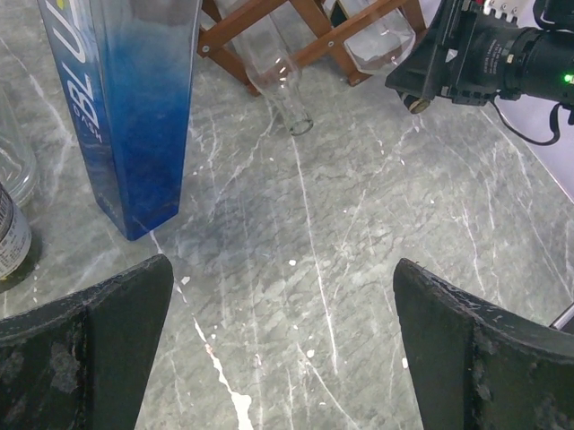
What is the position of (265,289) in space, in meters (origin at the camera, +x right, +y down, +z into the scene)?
(-0.022, 0.077, 0.396)

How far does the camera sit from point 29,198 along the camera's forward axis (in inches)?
14.47

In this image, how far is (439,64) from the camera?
38.5 cm

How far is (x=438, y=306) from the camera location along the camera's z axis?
10.3 centimetres

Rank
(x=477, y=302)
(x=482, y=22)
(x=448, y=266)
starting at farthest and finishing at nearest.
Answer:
(x=448, y=266)
(x=482, y=22)
(x=477, y=302)

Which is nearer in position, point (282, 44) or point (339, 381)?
point (339, 381)

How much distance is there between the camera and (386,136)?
1.780ft

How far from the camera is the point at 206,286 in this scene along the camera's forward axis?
38.1cm

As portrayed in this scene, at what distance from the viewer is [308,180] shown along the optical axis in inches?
18.53

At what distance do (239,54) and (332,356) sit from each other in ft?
1.124

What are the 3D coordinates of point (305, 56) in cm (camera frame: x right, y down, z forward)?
(2.3, -19.2, 47.0)

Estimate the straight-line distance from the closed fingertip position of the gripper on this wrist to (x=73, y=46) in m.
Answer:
0.153

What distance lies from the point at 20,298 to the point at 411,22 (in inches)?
20.93

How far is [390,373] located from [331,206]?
7.67 inches

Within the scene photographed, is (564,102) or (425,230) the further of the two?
(425,230)

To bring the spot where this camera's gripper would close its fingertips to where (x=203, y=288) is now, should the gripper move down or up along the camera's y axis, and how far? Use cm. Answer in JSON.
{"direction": "down", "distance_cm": 5.4}

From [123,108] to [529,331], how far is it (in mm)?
222

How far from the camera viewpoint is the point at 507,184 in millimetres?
575

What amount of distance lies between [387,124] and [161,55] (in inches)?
16.09

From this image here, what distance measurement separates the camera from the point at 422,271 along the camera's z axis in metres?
0.124

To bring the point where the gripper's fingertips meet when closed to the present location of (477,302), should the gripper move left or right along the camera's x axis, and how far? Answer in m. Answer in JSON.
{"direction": "right", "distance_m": 0.051}

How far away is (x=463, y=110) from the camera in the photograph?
62.2 centimetres

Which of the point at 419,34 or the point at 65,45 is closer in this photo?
the point at 65,45

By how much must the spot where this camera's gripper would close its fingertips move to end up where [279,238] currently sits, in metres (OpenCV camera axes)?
(-0.006, 0.008, 0.276)

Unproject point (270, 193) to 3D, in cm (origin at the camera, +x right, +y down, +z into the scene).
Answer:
(-1.9, -2.4, 44.8)

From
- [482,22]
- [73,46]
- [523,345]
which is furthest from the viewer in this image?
[482,22]
